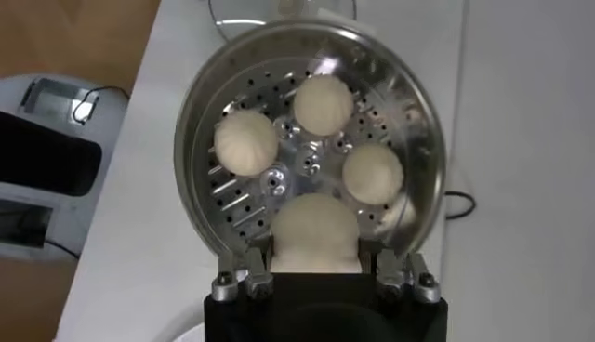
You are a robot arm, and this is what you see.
- Quick one: depth of the spot at x=319, y=112 (millimeters)? No need to be exact. Use a full sentence.
- The camera is separated from the spot at x=319, y=112 by 358 millimeters.
- Now find how far the spot at x=368, y=164 is from the spot at x=121, y=138. Give it in millimeters. No need to be exact. Use a full sentence.
- The distance from the spot at x=121, y=138 to the spot at x=368, y=164 is 394 millimeters.
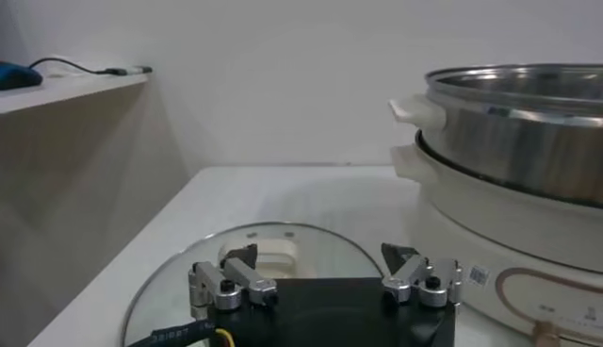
- Quick one: depth of the spot at x=253, y=208 (millimeters)? No need to be exact. Use a full sentence.
- The camera is separated from the spot at x=253, y=208 by 527 millimeters.
- Now find how far the spot at x=436, y=124 is from the spot at x=182, y=309. Give it in millimeters. No need to be exact. Use a full sentence.
- The distance from the spot at x=182, y=309 to the spot at x=436, y=124 is 325 millimeters.
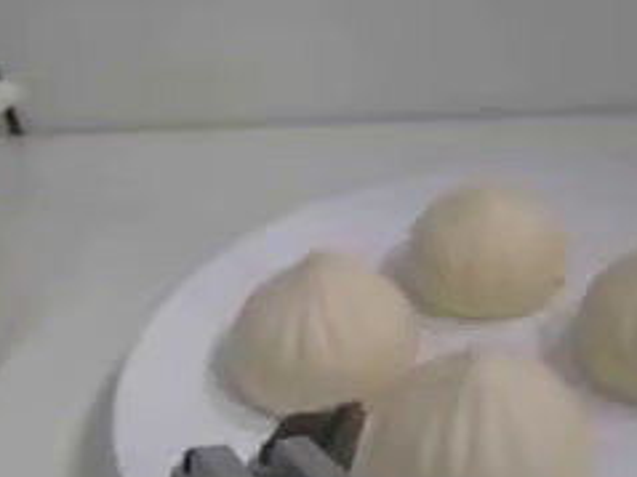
- Quick one: depth of the spot at x=118, y=110 (millimeters)? No need to be exact. Use a full sentence.
- The camera is separated from the spot at x=118, y=110 by 644 millimeters.
- Now find how far the spot at x=118, y=110 is from the spot at x=329, y=115. Give it in millimeters. No need to be exact. Use a full sentence.
- The distance from the spot at x=329, y=115 to the spot at x=118, y=110 is 147 millimeters.
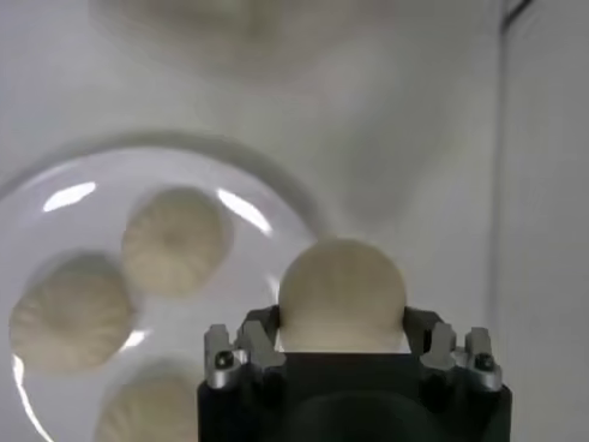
- Quick one: depth of the spot at x=322, y=217 (millimeters)? No need to be exact. Use a full sentence.
- The camera is separated from the spot at x=322, y=217 by 420 millimeters.
- Now find how far the spot at x=74, y=132 is from the spot at x=96, y=120. Give it in millimeters. No need to be exact. Use a full sentence.
- The distance from the spot at x=96, y=120 to the spot at x=74, y=132 is 22 millimeters.
